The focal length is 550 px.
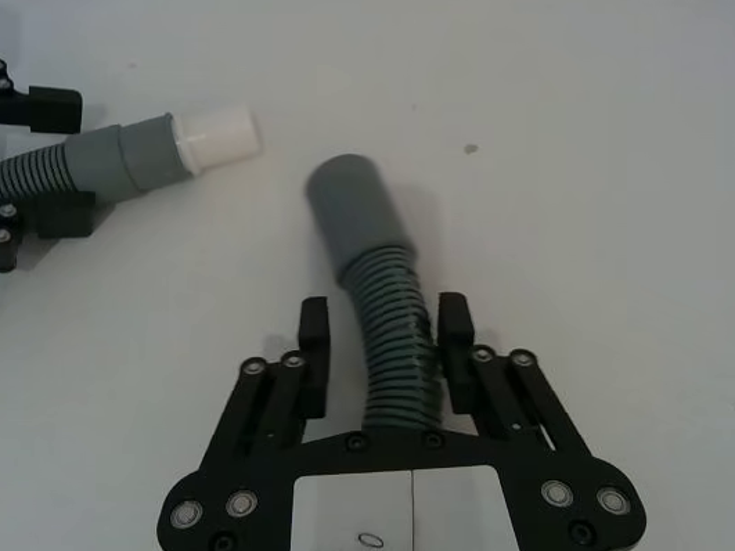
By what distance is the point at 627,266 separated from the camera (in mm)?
200

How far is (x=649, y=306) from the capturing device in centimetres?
19.2

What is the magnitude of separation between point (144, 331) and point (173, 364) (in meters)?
0.017

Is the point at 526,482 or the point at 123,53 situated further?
the point at 123,53

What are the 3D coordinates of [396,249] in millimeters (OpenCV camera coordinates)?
(9, -8, 179)

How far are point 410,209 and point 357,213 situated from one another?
0.112ft

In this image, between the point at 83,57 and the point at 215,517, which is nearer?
the point at 215,517

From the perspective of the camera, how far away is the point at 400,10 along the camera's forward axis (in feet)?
0.823

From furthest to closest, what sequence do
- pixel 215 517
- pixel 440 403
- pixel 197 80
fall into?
pixel 197 80 → pixel 440 403 → pixel 215 517

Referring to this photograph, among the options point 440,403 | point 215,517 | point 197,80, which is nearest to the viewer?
point 215,517

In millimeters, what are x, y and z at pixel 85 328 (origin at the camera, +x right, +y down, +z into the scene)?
(-99, 19, 190)

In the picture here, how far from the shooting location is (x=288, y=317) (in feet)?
0.622

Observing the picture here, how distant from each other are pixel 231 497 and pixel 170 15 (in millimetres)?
236

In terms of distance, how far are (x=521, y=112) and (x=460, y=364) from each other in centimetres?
12.6

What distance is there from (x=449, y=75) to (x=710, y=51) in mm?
118

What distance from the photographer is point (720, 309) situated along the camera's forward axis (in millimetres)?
191

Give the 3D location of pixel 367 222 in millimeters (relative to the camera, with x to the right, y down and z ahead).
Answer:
(0, -18, 181)

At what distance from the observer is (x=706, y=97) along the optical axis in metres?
0.227

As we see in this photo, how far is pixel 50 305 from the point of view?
0.194 meters

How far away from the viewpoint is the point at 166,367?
18.3cm

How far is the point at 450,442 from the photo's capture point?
0.117 m

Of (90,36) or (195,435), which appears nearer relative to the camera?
(195,435)
